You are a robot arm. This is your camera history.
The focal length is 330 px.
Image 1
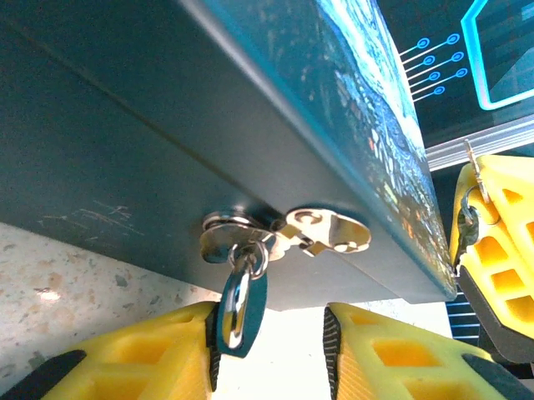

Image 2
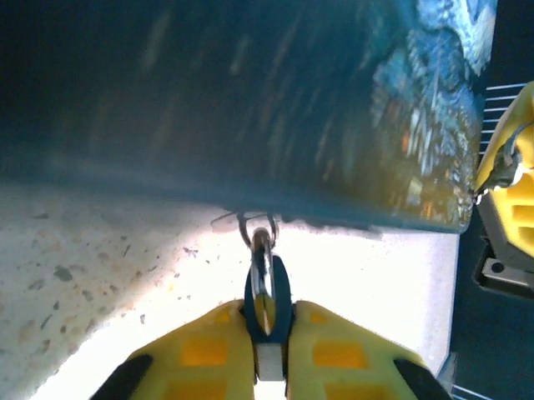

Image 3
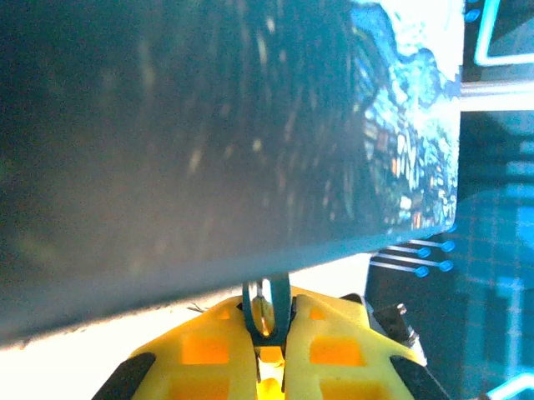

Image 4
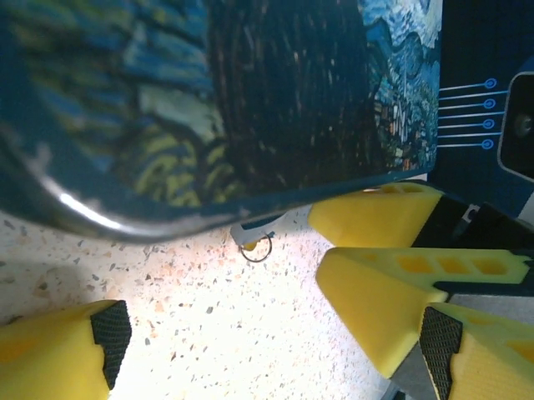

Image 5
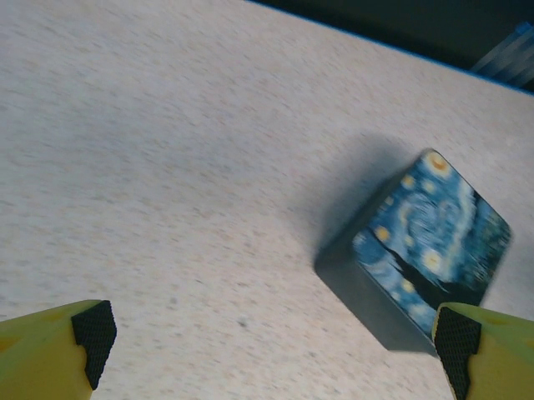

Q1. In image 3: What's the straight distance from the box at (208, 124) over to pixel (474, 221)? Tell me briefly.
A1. Just about 68.6 cm.

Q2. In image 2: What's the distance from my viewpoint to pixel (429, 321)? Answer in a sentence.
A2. It's roughly 42.5 cm from the lens.

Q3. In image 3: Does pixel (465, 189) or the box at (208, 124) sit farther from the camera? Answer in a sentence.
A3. It's pixel (465, 189).

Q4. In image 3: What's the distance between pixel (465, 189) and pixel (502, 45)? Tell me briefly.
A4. About 25.6 cm, straight-line.

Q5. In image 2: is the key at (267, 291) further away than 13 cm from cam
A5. No.

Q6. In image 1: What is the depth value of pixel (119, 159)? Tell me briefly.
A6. 5.5 cm or so.

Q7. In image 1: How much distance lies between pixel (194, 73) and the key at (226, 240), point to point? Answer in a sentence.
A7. It comes to 4.0 cm.

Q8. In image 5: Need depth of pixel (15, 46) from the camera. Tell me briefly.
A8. About 31.8 cm.

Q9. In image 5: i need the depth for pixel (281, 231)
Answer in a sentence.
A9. The camera is 33.7 cm from pixel (281, 231).

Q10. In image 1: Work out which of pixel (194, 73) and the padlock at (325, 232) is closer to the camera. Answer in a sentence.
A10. That's pixel (194, 73).

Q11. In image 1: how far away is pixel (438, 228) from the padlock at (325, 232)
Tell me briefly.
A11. Estimated: 7.2 cm.

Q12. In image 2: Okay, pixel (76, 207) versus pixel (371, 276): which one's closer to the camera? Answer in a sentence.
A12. Pixel (76, 207) is closer to the camera.

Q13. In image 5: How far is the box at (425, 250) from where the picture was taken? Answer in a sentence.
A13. That's 29.2 cm.

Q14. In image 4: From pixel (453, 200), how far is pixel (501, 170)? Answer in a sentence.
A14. My estimate is 54.0 cm.

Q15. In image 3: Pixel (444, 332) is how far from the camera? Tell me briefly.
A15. About 56.7 cm from the camera.

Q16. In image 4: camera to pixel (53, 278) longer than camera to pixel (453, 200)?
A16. No.

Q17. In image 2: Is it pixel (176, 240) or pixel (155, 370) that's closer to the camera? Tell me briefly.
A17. Going with pixel (155, 370).

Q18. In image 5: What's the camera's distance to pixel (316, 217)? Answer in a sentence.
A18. The depth is 35.7 cm.

